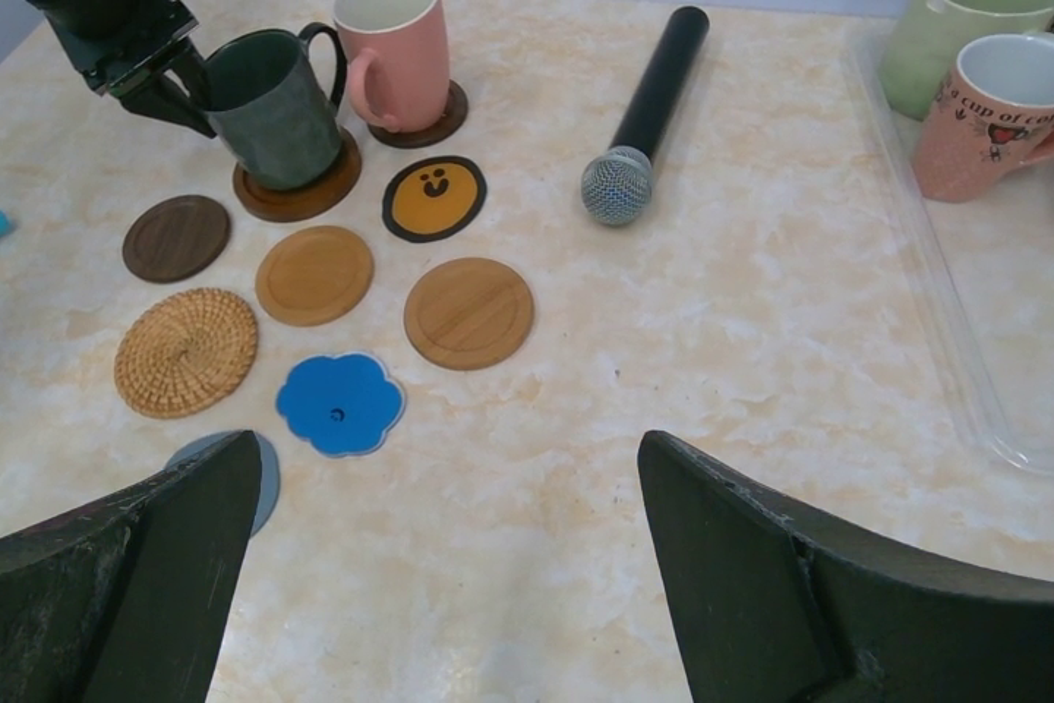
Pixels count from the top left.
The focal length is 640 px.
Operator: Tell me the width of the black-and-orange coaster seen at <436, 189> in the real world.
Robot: 8.7 cm
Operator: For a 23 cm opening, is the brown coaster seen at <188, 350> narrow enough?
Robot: yes
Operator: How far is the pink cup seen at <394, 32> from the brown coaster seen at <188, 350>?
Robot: 27.0 cm
